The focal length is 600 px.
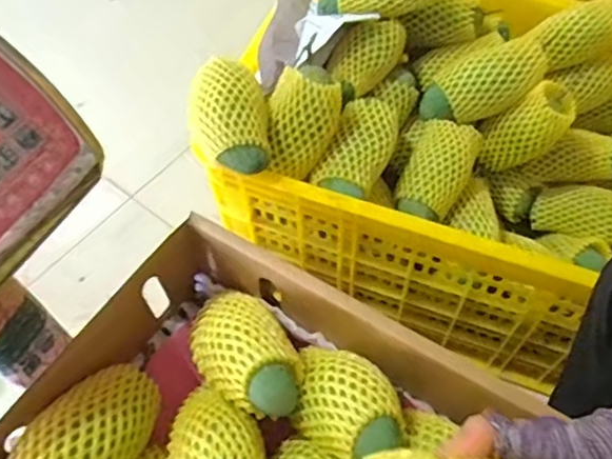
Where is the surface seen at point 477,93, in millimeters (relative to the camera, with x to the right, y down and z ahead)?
(195, -155, 673)

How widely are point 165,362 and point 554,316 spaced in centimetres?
40.4

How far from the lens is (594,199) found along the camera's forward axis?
0.707 metres

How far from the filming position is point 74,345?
50.4 centimetres

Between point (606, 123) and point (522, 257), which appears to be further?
point (606, 123)

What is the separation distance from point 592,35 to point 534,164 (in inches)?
6.52

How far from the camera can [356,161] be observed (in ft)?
2.104

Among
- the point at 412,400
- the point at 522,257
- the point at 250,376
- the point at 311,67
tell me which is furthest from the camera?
the point at 311,67

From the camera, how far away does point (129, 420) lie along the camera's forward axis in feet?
1.478

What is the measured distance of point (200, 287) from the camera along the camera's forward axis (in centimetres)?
54.2

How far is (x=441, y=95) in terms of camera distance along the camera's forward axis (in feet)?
2.281

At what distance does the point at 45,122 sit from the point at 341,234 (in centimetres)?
34.0

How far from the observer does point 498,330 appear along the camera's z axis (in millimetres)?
694

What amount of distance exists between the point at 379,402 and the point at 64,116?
0.286 metres

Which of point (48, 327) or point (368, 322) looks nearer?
point (368, 322)

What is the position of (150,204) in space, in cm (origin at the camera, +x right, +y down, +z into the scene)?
(-24.4, -3.9, 95.1)

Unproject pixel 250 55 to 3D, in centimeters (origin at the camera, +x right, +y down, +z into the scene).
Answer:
(-6.1, -19.2, 66.2)

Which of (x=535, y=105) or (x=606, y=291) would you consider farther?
(x=535, y=105)

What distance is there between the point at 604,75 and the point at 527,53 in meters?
0.144

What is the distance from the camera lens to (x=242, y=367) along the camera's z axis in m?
0.428

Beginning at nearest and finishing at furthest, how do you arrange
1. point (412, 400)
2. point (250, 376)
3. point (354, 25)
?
point (250, 376)
point (412, 400)
point (354, 25)

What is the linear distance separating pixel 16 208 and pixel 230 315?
16.9 centimetres

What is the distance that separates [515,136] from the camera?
68.1 cm
